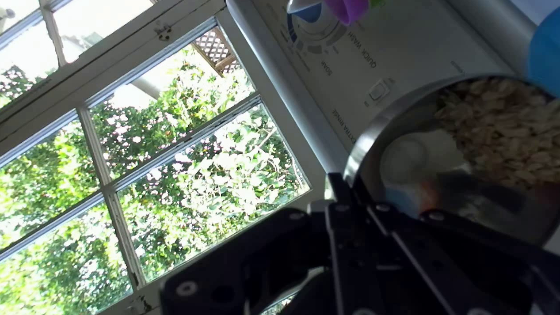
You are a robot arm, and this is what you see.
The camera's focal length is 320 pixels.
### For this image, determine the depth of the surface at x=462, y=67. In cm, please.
Maybe 26.6 cm.

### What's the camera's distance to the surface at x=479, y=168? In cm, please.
18.7 cm.

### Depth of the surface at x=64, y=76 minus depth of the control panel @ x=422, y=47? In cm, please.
About 59.1 cm further away.

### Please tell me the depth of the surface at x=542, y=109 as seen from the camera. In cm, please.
15.1 cm or so.

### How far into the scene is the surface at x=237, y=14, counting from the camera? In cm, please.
The depth is 44.2 cm.

